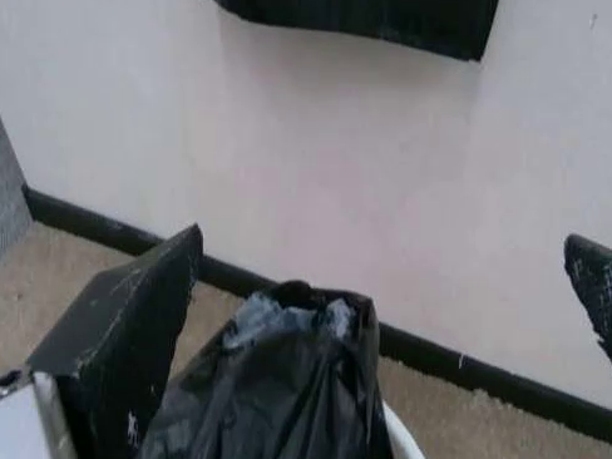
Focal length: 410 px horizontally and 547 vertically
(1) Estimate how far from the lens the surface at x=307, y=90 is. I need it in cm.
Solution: Around 47.7 centimetres.
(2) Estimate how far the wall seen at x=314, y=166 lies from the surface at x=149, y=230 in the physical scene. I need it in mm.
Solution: Around 340 millimetres.
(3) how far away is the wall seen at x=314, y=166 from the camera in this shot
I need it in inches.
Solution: Around 20.8 inches.
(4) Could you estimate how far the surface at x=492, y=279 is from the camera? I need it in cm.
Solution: Around 50.6 centimetres.
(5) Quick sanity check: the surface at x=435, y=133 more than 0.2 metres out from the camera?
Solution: Yes.
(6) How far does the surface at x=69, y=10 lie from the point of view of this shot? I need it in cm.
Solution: Around 53.8 centimetres.
